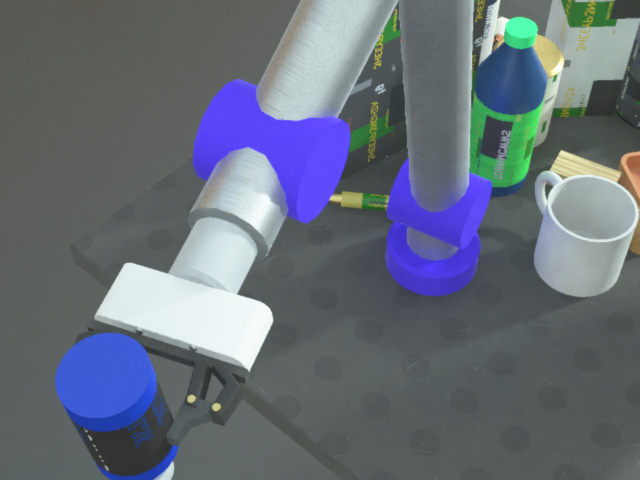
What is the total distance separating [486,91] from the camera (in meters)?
1.10

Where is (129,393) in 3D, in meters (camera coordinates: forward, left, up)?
(0.568, 0.095, -0.076)

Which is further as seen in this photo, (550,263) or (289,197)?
(550,263)

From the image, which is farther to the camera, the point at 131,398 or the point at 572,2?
the point at 572,2

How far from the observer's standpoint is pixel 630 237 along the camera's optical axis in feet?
3.52

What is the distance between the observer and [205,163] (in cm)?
71.5

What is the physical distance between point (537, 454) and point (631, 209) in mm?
258

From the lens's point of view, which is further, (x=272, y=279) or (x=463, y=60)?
(x=272, y=279)

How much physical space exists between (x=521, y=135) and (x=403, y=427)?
1.052 feet

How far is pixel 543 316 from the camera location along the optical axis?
109.8 cm

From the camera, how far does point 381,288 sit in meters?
1.12

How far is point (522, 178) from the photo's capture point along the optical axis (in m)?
1.19

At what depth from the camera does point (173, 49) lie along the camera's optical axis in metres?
2.29

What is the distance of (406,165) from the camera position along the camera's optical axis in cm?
105.1

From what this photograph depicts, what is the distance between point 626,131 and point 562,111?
0.07 metres

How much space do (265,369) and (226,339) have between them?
423mm

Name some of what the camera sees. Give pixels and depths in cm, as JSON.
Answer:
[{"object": "bottle", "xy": [117, 407], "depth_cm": 56.4}]

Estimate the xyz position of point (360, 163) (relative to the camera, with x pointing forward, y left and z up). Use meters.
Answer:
(1.210, -0.043, 0.081)
